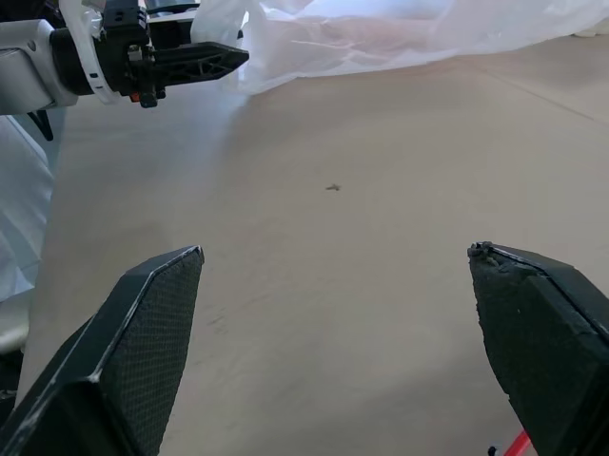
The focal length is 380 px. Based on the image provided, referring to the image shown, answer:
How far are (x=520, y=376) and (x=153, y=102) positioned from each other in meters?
0.308

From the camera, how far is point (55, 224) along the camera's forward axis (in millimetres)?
247

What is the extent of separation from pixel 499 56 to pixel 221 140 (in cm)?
31.3

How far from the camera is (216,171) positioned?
0.276 meters

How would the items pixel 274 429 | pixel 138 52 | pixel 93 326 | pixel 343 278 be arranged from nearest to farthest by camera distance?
1. pixel 93 326
2. pixel 274 429
3. pixel 343 278
4. pixel 138 52

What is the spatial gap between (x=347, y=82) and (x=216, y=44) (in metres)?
0.144

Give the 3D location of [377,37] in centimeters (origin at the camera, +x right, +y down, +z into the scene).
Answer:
(7.3, -17.8, 34.7)

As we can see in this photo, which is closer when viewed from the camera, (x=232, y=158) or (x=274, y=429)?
(x=274, y=429)

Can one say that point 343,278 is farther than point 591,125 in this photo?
No

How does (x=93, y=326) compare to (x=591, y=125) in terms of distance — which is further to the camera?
(x=591, y=125)

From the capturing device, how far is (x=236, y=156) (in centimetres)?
29.0

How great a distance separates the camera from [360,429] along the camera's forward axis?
0.130 metres

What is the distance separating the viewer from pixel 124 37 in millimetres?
263

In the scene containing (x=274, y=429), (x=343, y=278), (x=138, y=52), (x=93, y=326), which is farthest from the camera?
(x=138, y=52)

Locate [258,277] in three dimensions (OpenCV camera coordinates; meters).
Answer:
(-0.021, 0.026, 0.197)

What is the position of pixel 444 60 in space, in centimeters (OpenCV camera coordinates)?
(16.0, -18.4, 40.7)

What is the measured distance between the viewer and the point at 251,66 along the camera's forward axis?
0.352 m

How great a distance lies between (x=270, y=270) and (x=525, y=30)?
317 mm

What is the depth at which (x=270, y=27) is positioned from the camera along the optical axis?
33.8 centimetres

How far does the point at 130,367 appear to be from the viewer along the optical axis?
6.1 centimetres

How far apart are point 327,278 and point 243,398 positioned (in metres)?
0.073

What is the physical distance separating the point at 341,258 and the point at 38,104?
26.6 cm

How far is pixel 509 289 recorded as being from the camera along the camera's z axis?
3.11 inches
